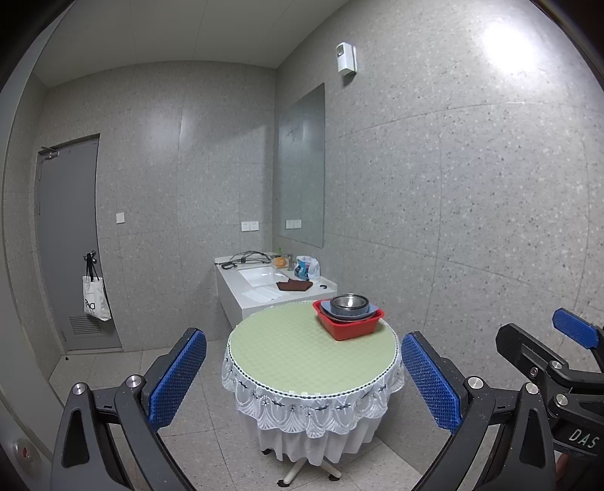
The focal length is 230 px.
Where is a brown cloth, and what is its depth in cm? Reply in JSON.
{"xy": [295, 286], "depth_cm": 146.4}
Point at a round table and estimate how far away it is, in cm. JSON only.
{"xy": [287, 355], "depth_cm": 67.8}
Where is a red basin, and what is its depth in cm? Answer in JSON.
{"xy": [351, 328], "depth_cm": 73.0}
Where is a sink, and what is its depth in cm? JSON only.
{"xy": [261, 276], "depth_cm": 175.6}
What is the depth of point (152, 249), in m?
1.819
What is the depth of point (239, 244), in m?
2.219
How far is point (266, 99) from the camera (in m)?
1.967
